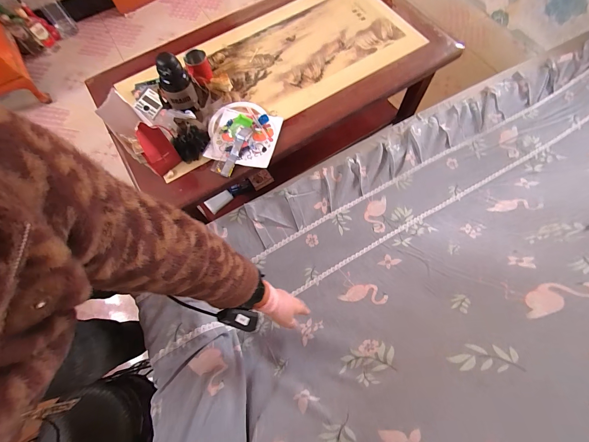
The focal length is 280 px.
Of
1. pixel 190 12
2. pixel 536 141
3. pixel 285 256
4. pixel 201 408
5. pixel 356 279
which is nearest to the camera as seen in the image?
pixel 201 408

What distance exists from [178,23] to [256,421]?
6.639 feet

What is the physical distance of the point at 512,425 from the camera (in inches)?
13.46

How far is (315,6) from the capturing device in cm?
100.4

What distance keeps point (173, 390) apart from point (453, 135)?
1.121 metres

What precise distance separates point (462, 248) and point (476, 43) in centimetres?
149.9

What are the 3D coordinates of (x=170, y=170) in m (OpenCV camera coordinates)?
(-0.361, -0.147, 0.803)

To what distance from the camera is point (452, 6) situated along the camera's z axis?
1.672 m

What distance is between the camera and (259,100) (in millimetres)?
882

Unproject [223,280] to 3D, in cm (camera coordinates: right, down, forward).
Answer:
(-10.2, 8.6, 39.9)

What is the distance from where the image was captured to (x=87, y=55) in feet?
5.136

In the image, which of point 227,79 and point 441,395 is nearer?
point 441,395

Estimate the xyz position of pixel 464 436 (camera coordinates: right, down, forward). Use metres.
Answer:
(0.218, 0.276, 0.352)

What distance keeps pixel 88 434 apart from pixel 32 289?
2.547ft

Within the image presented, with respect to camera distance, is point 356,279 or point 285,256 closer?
point 356,279

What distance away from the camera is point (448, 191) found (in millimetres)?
917

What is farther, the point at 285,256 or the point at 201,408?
the point at 285,256

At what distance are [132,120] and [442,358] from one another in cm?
89.5

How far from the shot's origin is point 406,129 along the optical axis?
3.287 ft

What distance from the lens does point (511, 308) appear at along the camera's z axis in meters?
0.507

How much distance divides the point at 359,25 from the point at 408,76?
273 millimetres

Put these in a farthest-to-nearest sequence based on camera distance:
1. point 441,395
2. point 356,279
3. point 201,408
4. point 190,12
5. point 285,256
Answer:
point 190,12 > point 285,256 > point 356,279 > point 201,408 > point 441,395

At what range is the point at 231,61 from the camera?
940mm
